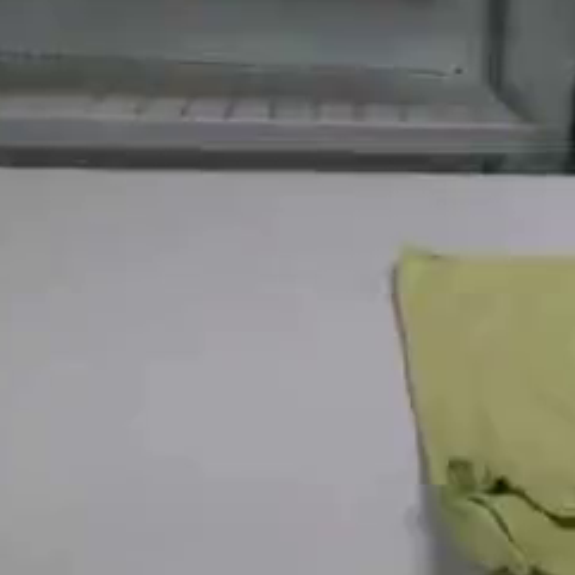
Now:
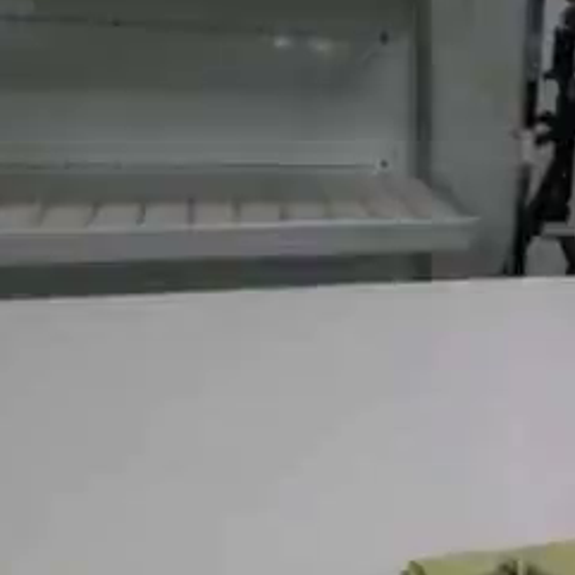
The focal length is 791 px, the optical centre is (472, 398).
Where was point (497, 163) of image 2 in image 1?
[559, 74]
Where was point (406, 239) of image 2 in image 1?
[469, 144]
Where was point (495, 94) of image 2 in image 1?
[561, 5]
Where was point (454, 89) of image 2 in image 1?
out of view
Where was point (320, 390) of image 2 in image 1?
[361, 253]
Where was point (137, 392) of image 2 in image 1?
[214, 245]
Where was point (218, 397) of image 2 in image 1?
[278, 252]
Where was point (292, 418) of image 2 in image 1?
[334, 271]
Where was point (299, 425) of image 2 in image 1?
[339, 277]
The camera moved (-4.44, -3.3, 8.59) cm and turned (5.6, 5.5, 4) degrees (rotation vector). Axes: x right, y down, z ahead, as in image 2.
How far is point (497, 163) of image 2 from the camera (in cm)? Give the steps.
Same point in image 1: (559, 74)
Lens distortion: small
Corrected for the turn = (559, 74) rotated by (-5.6, -5.5, -4) degrees = (462, 160)
Parallax in x = 462 - 497 = -35 px
Pixels from centre = 462 - 472 = -10 px
Depth = (focal length * move right - pixels from centre * move ahead) / parallax = (791 * (-4.44) - (-10) * 8.59) / (-35) = (-3512.04 - (-85.9)) / (-35) = -3426.14 / (-35) = 97.9 cm
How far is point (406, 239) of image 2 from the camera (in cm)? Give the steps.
Same point in image 1: (469, 144)
Lens distortion: small
Corrected for the turn = (469, 144) rotated by (-5.6, -5.5, -4) degrees = (379, 229)
Parallax in x = 379 - 406 = -27 px
Pixels from centre = 379 - 472 = -93 px
Depth = (focal length * move right - pixels from centre * move ahead) / parallax = (791 * (-4.44) - (-93) * 8.59) / (-27) = (-3512.04 - (-798.87)) / (-27) = -2713.17 / (-27) = 100.5 cm
